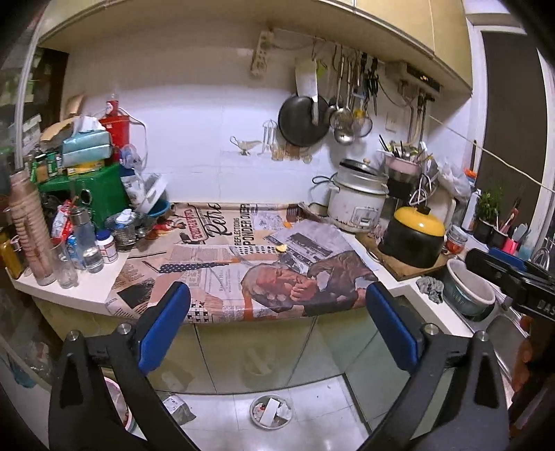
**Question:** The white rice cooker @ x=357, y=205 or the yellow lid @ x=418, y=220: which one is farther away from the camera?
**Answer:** It's the white rice cooker.

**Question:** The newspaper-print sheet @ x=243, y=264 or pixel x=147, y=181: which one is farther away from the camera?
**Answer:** It's pixel x=147, y=181.

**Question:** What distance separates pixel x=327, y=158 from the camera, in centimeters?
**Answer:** 90.9 centimeters from the camera.

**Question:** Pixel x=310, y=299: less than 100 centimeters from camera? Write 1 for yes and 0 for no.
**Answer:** 1

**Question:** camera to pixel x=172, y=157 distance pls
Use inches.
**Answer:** About 29.6 inches.

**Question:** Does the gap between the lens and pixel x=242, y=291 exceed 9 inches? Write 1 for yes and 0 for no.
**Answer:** 1

